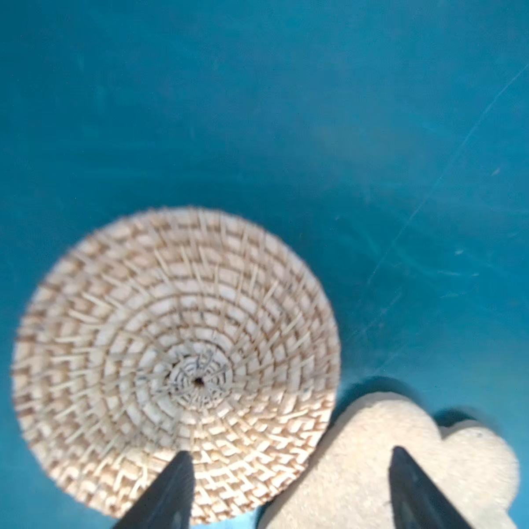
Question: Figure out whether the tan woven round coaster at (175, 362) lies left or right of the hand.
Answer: left

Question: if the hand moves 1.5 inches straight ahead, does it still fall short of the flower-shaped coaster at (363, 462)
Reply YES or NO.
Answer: NO

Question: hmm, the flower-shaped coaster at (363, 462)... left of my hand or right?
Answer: right

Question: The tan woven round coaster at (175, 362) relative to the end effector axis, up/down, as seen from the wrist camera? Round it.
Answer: 1 inch up

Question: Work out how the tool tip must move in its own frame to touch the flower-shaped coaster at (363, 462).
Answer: right by 1.2 inches, down by 0.9 inches, forward by 0.6 inches

